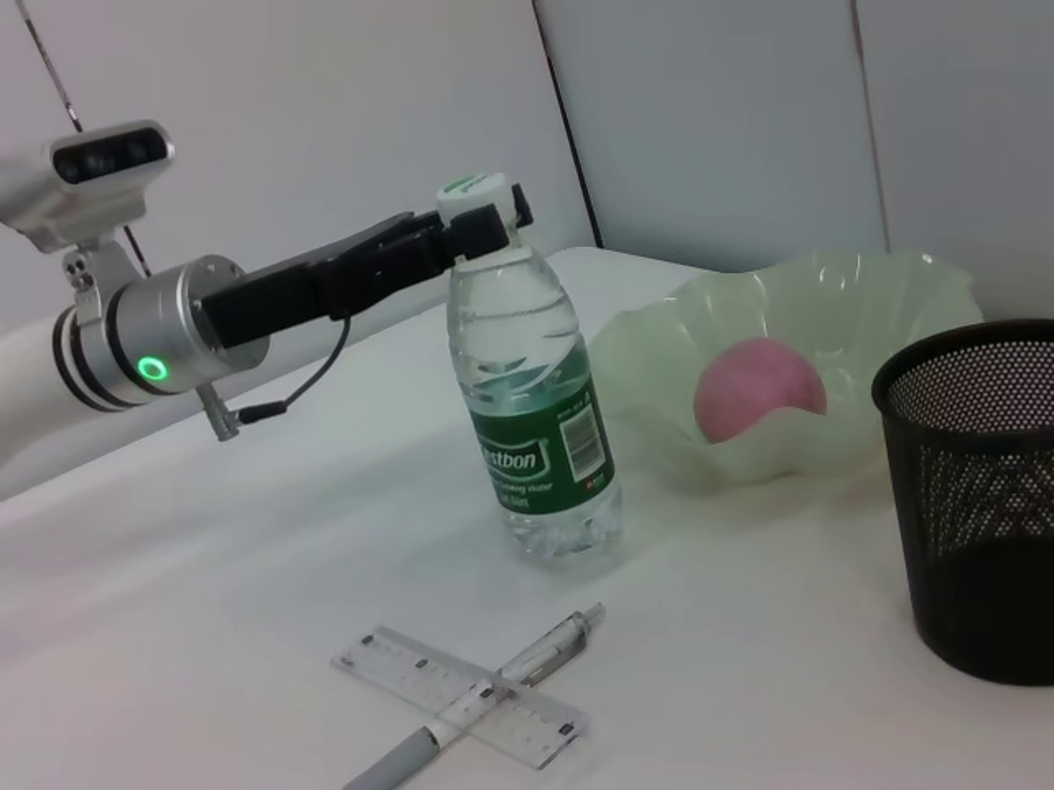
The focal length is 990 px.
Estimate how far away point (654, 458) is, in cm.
55.9
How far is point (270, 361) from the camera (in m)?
0.871
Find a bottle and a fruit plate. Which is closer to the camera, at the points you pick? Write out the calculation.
Bottle: at (517, 344), depth: about 42.9 cm
Fruit plate: at (847, 311), depth: about 60.0 cm
Compare the depths: 42.9 < 60.0
Closer to the camera: bottle
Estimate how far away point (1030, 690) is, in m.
0.345
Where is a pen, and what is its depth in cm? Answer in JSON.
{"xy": [568, 637], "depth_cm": 42.6}
